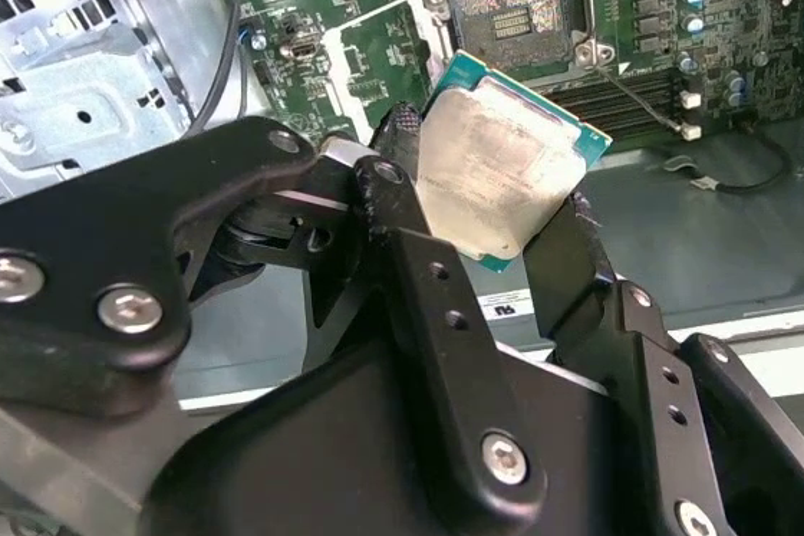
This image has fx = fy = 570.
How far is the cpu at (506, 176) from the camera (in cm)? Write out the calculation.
True span ≈ 3.9 cm
Opposite edges: (421, 126), (558, 207)
Span in the image = √((558 − 421)² + (207 − 126)²) = 159 px
Depth = focal length × true span ÷ span in the image = 570 × 3.9 ÷ 159 = 14.0 cm
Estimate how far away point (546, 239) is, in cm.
14.4
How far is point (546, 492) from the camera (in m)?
0.069
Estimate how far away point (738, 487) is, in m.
0.094
